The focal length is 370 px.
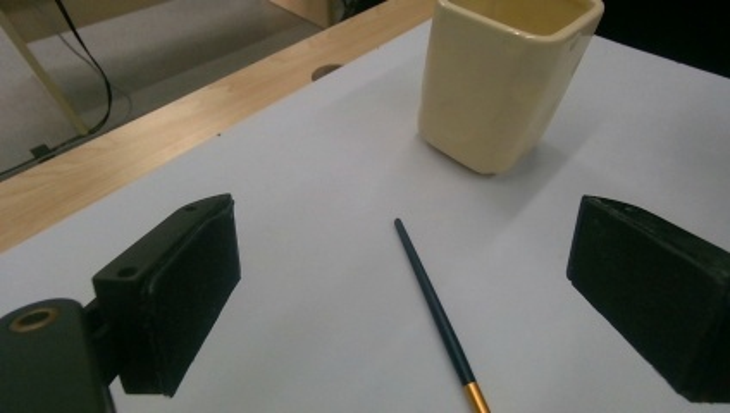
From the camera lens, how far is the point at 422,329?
0.208 meters

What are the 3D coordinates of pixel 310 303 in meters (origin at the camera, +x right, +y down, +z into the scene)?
(-0.031, 0.057, 0.217)

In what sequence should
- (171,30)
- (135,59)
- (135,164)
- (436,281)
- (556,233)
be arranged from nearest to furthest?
(436,281), (556,233), (135,164), (135,59), (171,30)

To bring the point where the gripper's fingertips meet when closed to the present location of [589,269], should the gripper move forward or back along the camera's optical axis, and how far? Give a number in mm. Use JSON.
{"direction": "back", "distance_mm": 21}

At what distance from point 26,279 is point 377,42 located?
38.7cm

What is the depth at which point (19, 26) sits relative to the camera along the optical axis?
104.4 centimetres

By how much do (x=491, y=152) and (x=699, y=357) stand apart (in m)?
0.204

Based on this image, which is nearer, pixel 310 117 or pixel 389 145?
pixel 389 145

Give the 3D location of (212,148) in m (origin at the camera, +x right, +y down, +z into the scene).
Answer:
(-0.121, -0.045, 0.298)

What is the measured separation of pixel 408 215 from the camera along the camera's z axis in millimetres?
258

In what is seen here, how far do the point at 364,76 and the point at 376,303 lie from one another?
0.234 meters

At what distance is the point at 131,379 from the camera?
0.066m

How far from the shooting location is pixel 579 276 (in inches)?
3.76

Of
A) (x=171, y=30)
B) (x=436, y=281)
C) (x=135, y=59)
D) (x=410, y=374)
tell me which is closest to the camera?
(x=410, y=374)

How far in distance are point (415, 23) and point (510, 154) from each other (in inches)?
11.35

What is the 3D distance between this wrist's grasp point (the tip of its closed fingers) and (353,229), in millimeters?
139

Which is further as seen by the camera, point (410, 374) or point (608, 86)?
point (608, 86)

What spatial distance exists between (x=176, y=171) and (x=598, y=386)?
11.92 inches

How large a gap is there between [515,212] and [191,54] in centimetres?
179.0

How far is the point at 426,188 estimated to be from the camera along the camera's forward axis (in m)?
0.272

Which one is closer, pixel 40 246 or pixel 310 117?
pixel 40 246

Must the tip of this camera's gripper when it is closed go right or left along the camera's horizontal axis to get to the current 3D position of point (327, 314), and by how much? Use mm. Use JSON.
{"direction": "left", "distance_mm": 31}

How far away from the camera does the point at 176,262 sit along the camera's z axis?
7.1 cm

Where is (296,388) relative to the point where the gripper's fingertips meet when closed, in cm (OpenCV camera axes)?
(-4.4, 8.6, 7.6)

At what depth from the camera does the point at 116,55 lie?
1.653 metres

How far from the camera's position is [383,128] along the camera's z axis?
31.4cm

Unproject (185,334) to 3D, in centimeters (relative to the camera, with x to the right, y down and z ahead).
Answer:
(-3.5, 2.6, 7.3)
